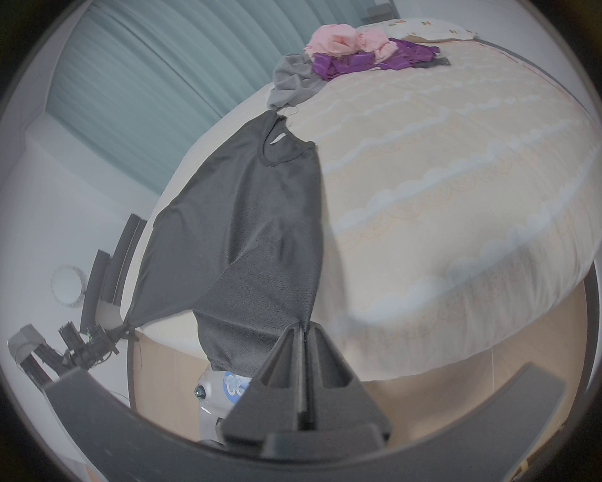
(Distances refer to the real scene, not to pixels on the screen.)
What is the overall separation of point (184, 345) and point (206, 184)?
298 mm

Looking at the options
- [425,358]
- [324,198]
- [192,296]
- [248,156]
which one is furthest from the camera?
[248,156]

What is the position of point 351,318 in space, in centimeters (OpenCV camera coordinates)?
(3.6, 5.5, 10.5)

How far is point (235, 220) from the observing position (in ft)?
0.602

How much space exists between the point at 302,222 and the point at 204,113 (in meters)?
1.844

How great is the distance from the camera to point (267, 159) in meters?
0.223

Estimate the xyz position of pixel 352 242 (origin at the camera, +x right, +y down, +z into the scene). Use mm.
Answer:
(42, 2, 127)

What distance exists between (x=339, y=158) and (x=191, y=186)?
0.360m

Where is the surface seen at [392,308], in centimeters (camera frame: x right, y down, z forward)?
(6.0, 4.5, 9.4)

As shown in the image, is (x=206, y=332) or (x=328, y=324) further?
(x=206, y=332)

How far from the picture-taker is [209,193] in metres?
0.271

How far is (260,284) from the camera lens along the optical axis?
0.408 feet

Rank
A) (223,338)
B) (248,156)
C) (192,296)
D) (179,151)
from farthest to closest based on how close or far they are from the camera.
(179,151), (248,156), (192,296), (223,338)

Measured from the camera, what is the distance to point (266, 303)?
114 mm

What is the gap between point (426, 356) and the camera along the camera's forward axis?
0.072 meters

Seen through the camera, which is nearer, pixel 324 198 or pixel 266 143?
pixel 324 198

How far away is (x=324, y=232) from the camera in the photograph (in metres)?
0.143

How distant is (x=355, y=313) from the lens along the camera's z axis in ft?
0.344

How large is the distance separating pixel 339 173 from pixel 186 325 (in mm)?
280

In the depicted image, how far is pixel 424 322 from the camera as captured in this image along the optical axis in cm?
8.0

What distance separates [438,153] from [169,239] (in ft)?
1.510

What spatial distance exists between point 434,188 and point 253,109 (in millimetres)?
704
